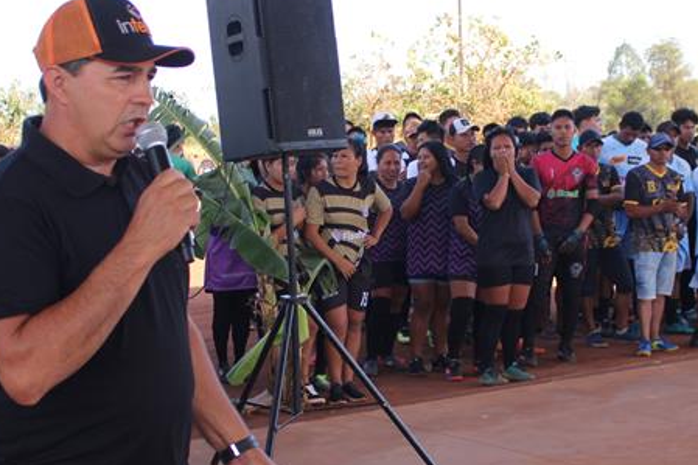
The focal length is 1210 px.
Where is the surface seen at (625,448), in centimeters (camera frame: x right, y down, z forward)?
(165, 129, 710)

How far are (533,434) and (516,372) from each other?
2.07 m

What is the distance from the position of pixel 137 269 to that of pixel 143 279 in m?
0.03

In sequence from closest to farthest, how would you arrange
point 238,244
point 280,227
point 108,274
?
point 108,274, point 238,244, point 280,227

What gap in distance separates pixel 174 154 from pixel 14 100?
33312 millimetres

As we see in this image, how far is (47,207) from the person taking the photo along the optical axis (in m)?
2.41

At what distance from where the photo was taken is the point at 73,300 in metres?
2.30

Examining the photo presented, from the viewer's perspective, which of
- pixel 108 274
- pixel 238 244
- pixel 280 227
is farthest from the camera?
pixel 280 227

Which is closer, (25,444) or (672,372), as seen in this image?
(25,444)

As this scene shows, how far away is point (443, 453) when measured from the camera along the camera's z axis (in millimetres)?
7184

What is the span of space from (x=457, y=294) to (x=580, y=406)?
178 centimetres

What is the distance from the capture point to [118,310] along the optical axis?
2306 millimetres

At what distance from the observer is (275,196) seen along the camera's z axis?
9058 mm

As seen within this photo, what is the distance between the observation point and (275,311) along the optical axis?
8698 mm

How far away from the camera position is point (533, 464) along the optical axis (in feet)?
22.4

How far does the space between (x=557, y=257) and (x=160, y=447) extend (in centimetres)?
812

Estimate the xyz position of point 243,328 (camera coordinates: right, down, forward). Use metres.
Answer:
(-0.88, 0.80, 10.17)

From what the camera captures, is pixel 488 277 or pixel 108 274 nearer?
pixel 108 274

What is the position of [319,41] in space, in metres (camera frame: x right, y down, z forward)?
(-0.16, -1.03, 6.58)

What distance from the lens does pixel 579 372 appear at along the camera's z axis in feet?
32.5

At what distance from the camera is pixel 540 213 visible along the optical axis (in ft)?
34.1

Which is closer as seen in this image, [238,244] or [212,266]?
[238,244]

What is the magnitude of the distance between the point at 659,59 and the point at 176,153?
65.4 meters
